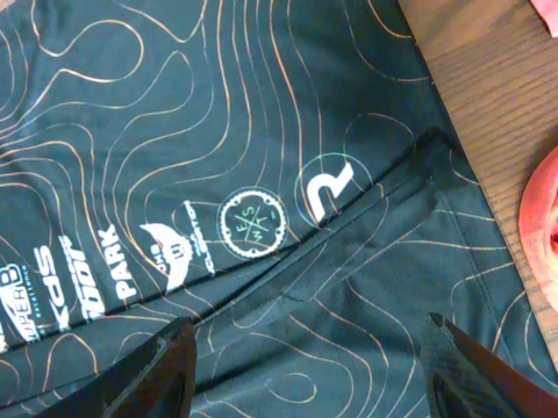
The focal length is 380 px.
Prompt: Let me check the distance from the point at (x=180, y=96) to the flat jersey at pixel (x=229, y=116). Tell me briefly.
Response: About 3.6 cm.

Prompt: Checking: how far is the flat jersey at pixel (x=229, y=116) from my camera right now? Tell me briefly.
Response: It's 23.1 cm away.

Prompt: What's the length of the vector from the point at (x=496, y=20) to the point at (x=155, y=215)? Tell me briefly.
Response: Straight line: 22.7 cm.

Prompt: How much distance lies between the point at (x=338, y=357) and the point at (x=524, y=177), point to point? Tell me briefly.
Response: Roughly 14.1 cm.

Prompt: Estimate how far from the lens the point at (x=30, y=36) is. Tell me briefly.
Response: It's about 27.2 cm away.

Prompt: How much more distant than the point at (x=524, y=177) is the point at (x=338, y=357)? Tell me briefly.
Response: Estimated 2.9 cm.

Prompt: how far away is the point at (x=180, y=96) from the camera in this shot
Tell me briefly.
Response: Looks like 24.0 cm.

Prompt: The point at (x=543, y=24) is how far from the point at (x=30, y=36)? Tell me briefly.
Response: Somewhere around 32.1 cm.

